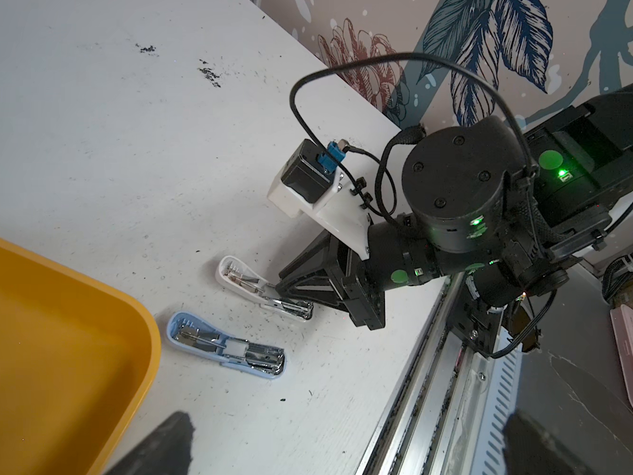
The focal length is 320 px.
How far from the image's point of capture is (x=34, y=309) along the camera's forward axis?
11.03 inches

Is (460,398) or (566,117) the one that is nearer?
(566,117)

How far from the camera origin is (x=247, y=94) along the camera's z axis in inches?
21.81

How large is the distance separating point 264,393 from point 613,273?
2.375 ft

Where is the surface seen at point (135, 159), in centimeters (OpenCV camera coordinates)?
(-21.0, -8.5, 39.9)

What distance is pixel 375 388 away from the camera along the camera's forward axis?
33.6 cm

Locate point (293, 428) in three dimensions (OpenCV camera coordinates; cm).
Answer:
(-2.0, 16.2, 29.0)

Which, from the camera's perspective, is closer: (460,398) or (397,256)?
(397,256)

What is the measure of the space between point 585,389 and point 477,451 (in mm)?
242

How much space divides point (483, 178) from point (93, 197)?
1.214 feet

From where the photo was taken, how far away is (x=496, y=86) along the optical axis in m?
0.58

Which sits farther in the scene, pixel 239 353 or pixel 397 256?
pixel 239 353

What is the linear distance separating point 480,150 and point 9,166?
427mm

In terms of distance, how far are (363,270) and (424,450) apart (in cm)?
20.1

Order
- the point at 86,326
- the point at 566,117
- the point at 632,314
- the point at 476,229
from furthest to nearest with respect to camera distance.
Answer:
1. the point at 632,314
2. the point at 86,326
3. the point at 566,117
4. the point at 476,229

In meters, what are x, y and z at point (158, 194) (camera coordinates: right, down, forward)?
(-0.176, -0.045, 0.383)

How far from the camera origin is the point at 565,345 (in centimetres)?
47.0

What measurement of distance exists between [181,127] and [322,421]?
38.8 cm

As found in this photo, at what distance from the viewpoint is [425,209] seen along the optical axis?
18.2 cm

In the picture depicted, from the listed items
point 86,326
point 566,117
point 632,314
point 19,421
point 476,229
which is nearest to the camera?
point 476,229

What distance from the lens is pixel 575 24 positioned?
0.48 m

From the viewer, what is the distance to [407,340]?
384mm

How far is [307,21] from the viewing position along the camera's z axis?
0.76 metres
